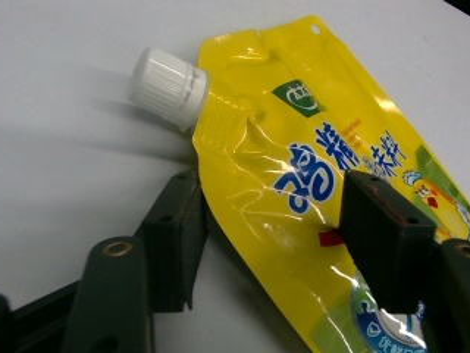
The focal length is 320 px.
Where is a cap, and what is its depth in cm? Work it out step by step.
Pixel: (166, 91)
Opposite edges: (133, 70), (202, 104)
Size in pixels = √((202 - 133)² + (104 - 70)²) = 77 px
Physical size ≈ 2.4 cm
Depth = focal length × physical size / size in pixels = 320 × 2.4 / 77 = 10.0 cm
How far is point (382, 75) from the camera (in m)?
0.235
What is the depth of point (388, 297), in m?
0.074
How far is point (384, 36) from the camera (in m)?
0.272
